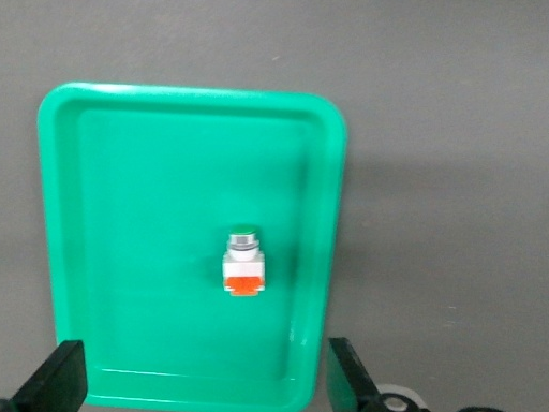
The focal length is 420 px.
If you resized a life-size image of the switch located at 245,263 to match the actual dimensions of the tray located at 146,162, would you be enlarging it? yes
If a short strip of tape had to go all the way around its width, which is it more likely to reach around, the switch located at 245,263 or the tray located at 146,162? the switch
